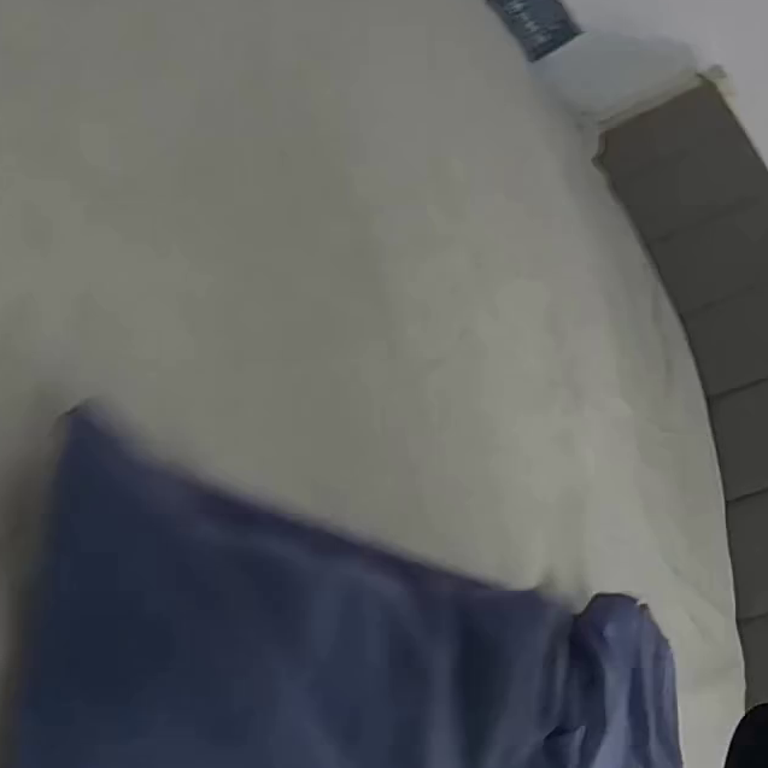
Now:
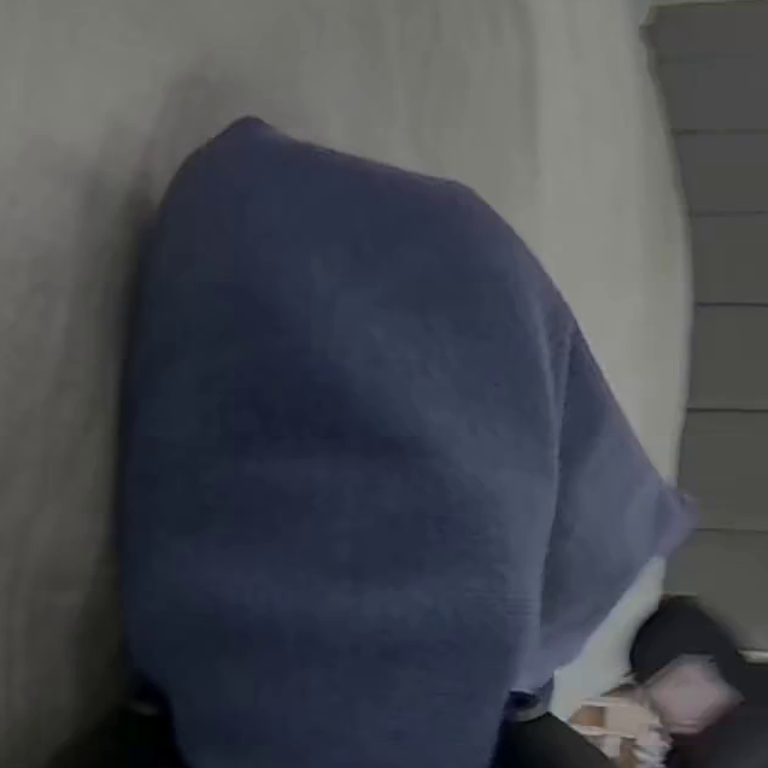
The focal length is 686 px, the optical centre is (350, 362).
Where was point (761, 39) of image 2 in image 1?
[706, 125]
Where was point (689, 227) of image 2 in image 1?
[685, 327]
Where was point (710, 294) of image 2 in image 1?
[723, 383]
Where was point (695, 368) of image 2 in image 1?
[727, 458]
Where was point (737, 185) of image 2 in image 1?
[719, 272]
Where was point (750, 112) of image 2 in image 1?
[712, 200]
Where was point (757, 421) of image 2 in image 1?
out of view
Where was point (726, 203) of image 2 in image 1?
[714, 293]
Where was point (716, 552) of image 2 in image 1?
out of view
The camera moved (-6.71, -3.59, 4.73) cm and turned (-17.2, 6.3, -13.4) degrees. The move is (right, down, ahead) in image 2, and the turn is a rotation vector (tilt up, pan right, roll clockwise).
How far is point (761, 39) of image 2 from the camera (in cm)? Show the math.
Match in image 1: (706, 125)
Lens distortion: too large to triangulate
Estimated depth ≈ 99.3 cm
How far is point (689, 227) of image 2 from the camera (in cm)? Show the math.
Match in image 1: (685, 327)
Lens distortion: too large to triangulate
Estimated depth ≈ 95.3 cm
